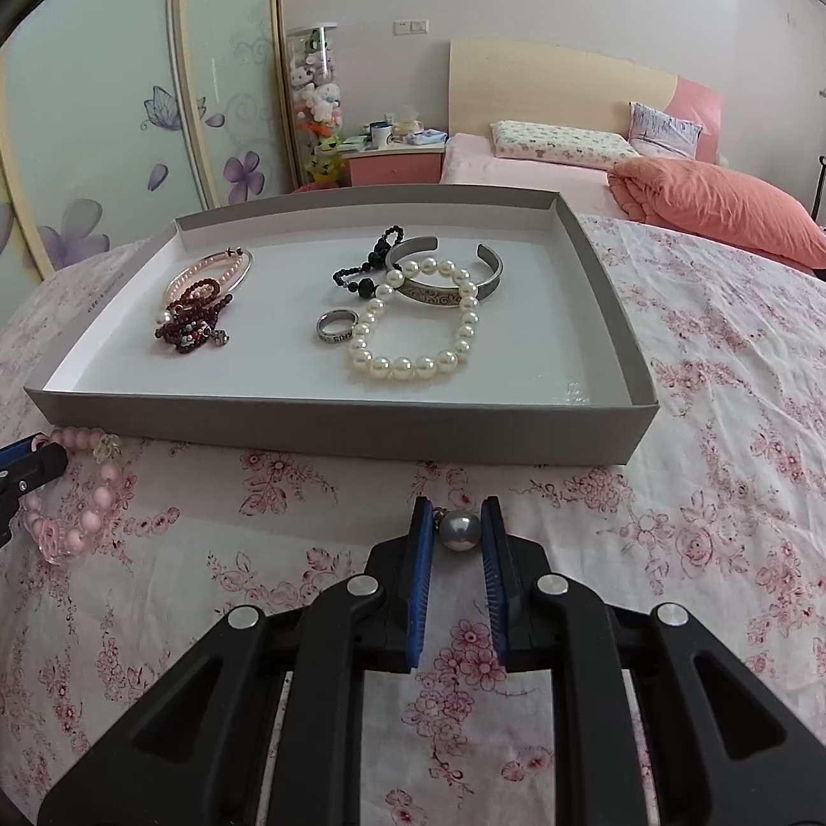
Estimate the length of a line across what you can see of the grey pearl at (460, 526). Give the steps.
True size ≈ 1.4 cm
Endpoints: (460, 509), (460, 551)
Size in pixels = 551 - 509 = 42 px
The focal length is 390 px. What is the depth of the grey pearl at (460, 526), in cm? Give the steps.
Distance = focal length × true size / size in pixels = 390 × 1.4 / 42 = 13.0 cm
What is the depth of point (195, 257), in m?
0.257
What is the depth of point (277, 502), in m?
0.131
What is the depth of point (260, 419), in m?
0.123
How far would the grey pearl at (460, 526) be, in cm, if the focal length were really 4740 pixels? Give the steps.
Distance = focal length × true size / size in pixels = 4740 × 1.4 / 42 = 158.0 cm
